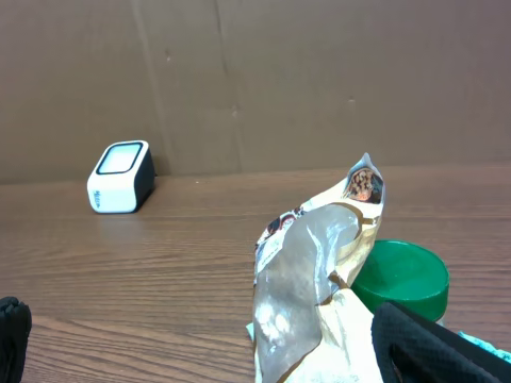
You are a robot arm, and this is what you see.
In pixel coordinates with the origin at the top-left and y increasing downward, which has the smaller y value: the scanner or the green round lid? The scanner
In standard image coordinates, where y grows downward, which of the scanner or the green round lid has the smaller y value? The scanner
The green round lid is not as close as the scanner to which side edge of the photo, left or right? Left
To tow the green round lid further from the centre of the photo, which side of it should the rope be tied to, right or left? Right
